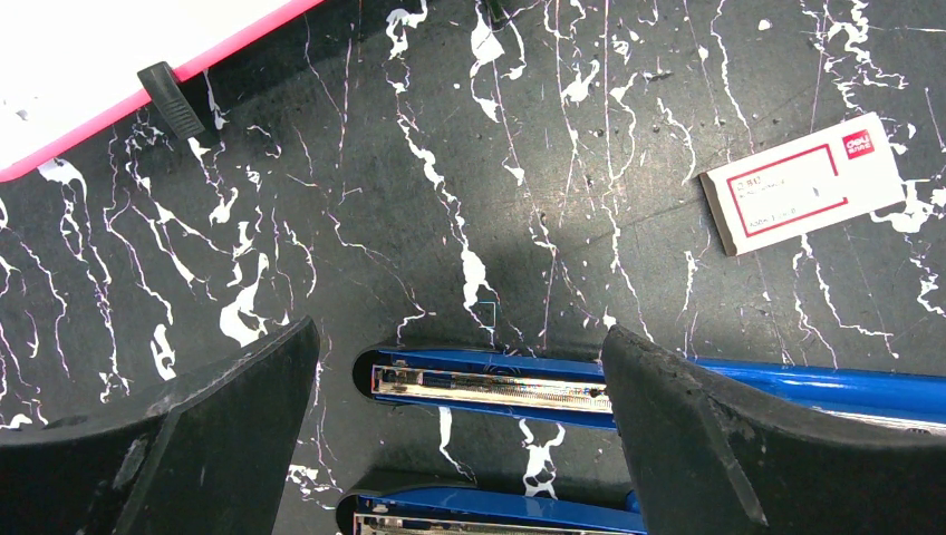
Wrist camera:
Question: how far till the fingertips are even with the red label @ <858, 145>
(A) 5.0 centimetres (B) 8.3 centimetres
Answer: (B) 8.3 centimetres

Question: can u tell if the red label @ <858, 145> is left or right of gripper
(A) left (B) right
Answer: (B) right

